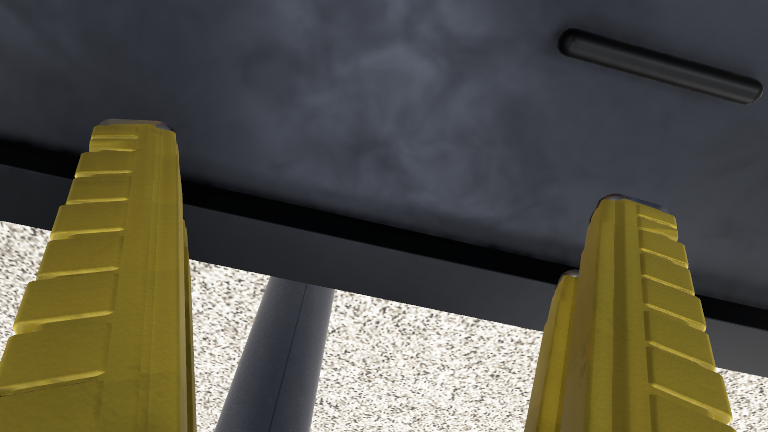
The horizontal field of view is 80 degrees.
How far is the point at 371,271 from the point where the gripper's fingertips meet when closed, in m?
0.34

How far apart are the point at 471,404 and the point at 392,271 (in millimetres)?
1820

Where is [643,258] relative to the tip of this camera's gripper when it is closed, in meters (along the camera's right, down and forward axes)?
(0.061, 0.010, -0.038)

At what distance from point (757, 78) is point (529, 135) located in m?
0.19

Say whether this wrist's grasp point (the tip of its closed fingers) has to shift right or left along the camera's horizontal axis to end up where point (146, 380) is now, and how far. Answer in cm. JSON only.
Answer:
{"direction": "left", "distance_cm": 3.4}

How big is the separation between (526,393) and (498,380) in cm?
15.7

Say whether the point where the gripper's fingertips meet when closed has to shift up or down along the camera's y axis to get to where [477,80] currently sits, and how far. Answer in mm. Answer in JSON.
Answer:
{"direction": "up", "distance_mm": 119}

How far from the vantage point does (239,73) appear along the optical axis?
0.41 m

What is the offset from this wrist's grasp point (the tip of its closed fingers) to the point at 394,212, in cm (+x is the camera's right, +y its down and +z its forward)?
(1.1, -0.4, 33.6)

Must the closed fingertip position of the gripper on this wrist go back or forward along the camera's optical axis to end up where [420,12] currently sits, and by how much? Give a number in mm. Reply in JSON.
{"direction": "forward", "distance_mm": 227}

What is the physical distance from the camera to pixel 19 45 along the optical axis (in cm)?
40.0

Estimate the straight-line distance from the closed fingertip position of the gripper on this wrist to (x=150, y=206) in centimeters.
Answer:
7.0

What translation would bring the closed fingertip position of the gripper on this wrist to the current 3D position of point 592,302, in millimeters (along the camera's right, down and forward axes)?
(43, 18, -51)

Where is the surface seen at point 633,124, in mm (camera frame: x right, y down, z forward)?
(227, -83, 420)

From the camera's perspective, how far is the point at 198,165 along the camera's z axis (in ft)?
1.51

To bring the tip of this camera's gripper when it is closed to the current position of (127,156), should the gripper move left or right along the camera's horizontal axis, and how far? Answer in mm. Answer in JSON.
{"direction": "left", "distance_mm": 61}

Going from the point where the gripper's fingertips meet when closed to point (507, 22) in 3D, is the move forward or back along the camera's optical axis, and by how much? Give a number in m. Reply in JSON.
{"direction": "forward", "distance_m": 0.229}

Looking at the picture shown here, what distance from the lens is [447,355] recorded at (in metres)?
1.89

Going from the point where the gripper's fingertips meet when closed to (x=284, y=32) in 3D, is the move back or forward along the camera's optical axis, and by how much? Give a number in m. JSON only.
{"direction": "forward", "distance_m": 0.239}

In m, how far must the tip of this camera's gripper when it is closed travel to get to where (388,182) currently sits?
0.32
